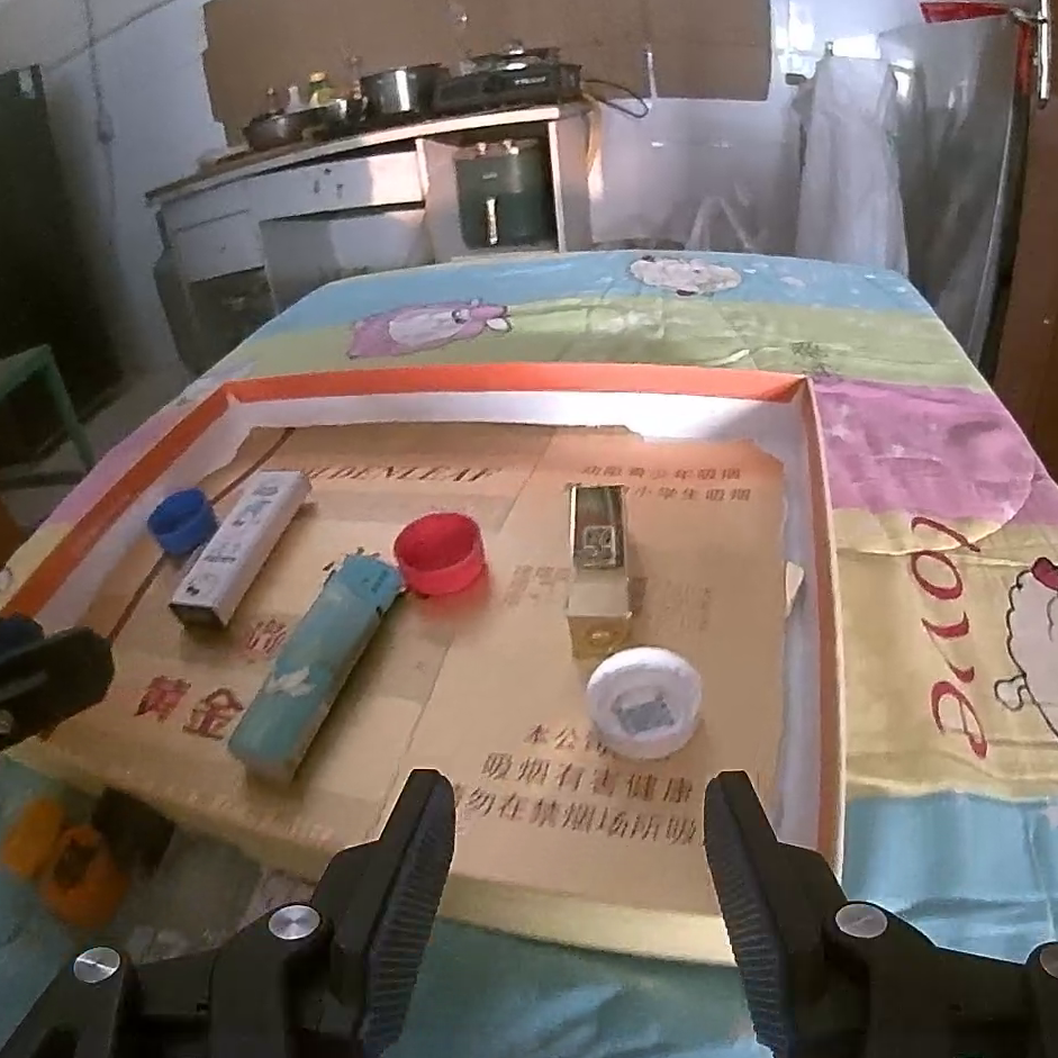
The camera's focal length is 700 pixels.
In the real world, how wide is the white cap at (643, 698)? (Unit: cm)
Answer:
Approximately 3.0 centimetres.
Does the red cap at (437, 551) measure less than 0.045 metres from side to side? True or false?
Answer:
true
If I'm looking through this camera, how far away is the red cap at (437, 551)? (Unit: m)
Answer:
I'd say 0.229 metres.
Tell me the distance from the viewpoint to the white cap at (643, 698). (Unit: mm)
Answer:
About 182 millimetres from the camera.
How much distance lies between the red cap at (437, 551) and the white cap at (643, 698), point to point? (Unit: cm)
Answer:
Close to 9.1 centimetres.
